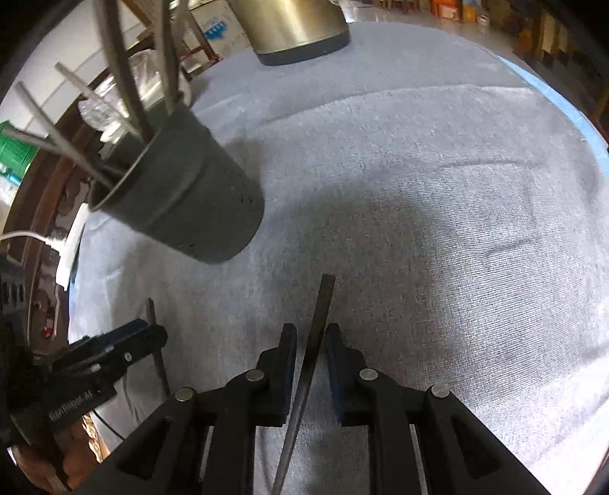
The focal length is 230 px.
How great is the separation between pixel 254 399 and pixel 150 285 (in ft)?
0.570

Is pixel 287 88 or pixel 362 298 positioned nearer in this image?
pixel 362 298

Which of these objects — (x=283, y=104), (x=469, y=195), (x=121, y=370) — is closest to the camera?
(x=121, y=370)

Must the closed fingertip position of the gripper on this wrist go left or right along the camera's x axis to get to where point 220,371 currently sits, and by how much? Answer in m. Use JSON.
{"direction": "left", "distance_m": 0.060}

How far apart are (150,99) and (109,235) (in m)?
0.202

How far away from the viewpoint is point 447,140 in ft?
0.456

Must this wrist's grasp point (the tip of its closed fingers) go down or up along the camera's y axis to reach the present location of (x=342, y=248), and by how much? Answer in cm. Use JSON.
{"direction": "up", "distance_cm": 4.9}

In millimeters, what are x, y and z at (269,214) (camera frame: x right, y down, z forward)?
(-27, -38, 161)

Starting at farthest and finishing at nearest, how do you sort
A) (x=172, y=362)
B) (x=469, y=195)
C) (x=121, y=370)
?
(x=172, y=362) → (x=469, y=195) → (x=121, y=370)

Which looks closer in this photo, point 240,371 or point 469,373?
point 469,373

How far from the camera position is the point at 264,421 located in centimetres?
6.3

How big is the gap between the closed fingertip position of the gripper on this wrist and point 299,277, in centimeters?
3.4

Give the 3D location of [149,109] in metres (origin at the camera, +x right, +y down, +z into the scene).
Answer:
(-0.100, -0.100, 0.095)

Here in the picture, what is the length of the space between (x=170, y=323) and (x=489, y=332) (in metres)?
0.224

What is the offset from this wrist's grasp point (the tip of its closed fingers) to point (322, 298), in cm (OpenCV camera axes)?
(0.7, -1.9, 0.4)

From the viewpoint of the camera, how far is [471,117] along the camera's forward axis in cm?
13.8

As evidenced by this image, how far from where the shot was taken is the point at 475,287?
11.0 cm

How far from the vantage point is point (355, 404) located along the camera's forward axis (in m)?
0.066

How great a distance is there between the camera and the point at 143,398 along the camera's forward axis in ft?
0.498

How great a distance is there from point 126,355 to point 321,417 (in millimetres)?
117

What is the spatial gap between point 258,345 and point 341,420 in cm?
8.4

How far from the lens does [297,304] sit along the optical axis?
13.7 centimetres

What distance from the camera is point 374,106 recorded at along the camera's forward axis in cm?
16.7

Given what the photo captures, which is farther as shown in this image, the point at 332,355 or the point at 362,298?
the point at 362,298

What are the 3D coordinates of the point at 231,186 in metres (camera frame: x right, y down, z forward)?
(-0.045, -0.048, 0.125)

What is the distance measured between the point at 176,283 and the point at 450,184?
220 mm

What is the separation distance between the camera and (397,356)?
0.113m
